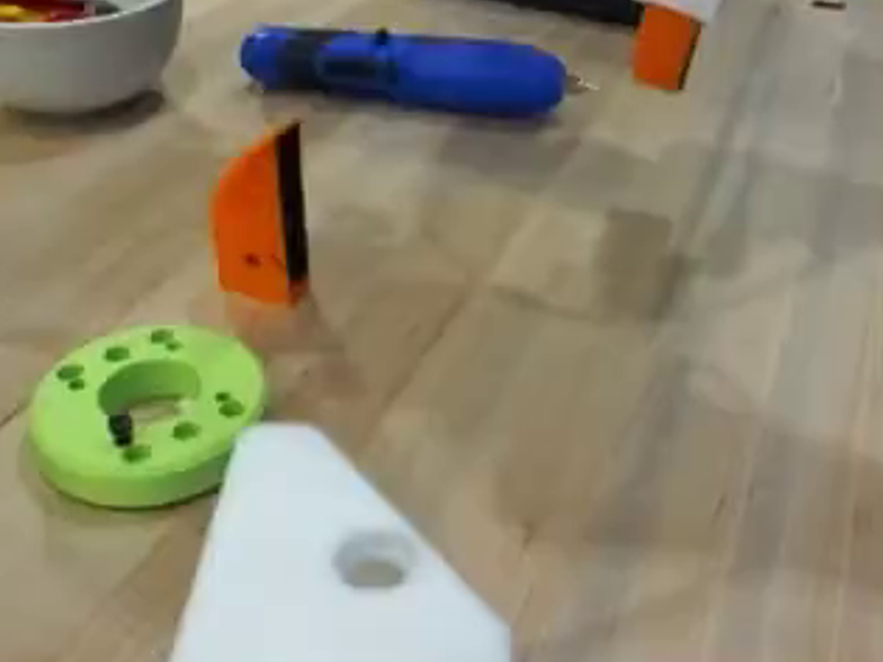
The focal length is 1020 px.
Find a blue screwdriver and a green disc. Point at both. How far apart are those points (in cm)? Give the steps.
Blue screwdriver: pixel (444, 74), depth ≈ 62.8 cm
Green disc: pixel (169, 374), depth ≈ 41.0 cm
Difference in the image plane ≈ 19.7 cm
Depth difference = 62.8 − 41.0 = 21.8 cm
Total distance = √(difference in the image plane² + depth difference²) = √(19.7² + 21.8²) = 29.4 cm
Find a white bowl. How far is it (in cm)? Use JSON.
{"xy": [51, 65], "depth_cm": 56.4}
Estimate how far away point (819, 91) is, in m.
0.715
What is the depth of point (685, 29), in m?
0.384
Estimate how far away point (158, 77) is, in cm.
63.1
